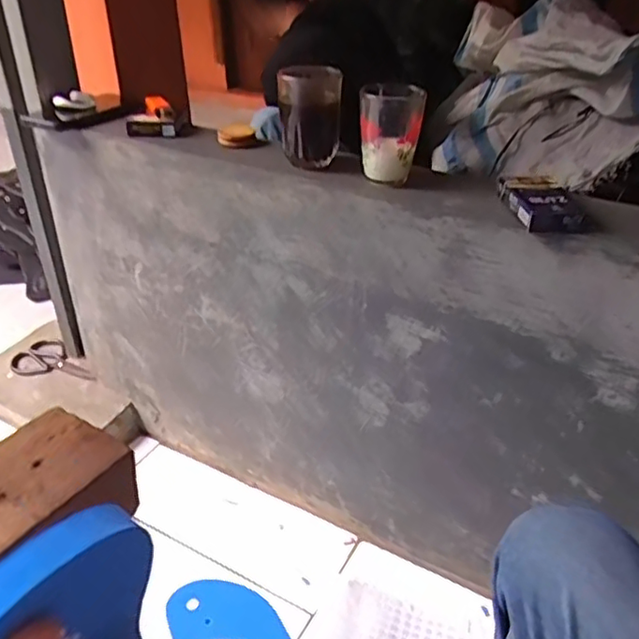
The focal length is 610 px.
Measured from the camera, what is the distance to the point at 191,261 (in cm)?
82.3

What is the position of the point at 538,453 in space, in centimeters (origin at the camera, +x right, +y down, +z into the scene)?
(24.0, 14.7, 67.2)

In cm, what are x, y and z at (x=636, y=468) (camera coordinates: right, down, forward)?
(32.1, 15.0, 62.0)

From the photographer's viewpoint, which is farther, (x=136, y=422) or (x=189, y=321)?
(x=136, y=422)

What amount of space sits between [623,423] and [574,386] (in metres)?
0.06

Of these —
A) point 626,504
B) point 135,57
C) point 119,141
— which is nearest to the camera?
point 626,504

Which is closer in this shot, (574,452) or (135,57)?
(574,452)

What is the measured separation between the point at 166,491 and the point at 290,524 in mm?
214

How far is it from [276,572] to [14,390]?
0.59 metres

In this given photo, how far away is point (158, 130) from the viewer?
781 mm

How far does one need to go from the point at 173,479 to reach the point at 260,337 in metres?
0.34

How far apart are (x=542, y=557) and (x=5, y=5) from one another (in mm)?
885

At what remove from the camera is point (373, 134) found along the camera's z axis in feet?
2.05

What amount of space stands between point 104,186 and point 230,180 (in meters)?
0.22

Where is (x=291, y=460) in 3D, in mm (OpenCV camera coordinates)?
(-41, 208, 904)

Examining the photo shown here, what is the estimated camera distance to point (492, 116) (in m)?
1.69

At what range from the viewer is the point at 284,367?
0.83m

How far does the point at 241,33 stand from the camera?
7.892 feet

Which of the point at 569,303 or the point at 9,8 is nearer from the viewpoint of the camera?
the point at 569,303

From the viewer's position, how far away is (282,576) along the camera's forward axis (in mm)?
844

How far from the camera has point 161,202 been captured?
2.622ft

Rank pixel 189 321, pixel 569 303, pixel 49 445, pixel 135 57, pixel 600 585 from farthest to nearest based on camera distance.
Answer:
pixel 135 57 → pixel 189 321 → pixel 569 303 → pixel 600 585 → pixel 49 445

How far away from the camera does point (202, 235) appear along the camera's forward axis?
2.592 ft
